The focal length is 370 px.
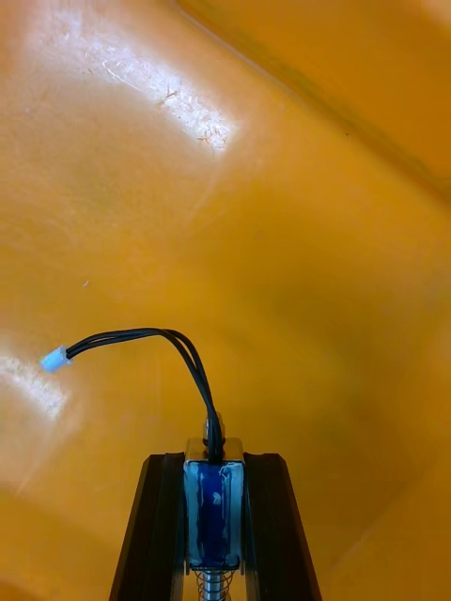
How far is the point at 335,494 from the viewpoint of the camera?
168 mm

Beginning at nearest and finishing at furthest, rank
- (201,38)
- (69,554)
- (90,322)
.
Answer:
(201,38) < (90,322) < (69,554)

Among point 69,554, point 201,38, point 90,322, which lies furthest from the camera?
point 69,554

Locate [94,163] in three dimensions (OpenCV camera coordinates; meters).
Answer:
(-0.046, -0.048, 0.137)

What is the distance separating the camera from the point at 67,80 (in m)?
0.13

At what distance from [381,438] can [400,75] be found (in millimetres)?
143

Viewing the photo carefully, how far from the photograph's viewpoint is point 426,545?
0.557ft

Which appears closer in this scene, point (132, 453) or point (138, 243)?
point (138, 243)

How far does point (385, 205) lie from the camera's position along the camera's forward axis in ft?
0.45

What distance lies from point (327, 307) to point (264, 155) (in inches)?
2.49

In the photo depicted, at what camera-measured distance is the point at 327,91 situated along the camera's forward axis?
0.13m

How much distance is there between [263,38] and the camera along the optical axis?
126 millimetres

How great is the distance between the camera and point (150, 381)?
0.16 m

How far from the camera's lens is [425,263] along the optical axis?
0.14 m

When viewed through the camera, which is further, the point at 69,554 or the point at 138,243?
the point at 69,554

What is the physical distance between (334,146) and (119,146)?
0.08 metres

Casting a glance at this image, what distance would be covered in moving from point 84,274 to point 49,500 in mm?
113

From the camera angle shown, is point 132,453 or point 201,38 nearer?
point 201,38

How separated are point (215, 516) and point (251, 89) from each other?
133mm

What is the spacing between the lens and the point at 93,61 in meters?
0.13

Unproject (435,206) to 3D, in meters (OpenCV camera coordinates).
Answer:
(0.082, -0.032, 0.137)

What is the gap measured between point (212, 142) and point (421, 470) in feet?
0.55

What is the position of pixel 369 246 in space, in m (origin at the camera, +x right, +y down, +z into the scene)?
(0.059, -0.017, 0.141)
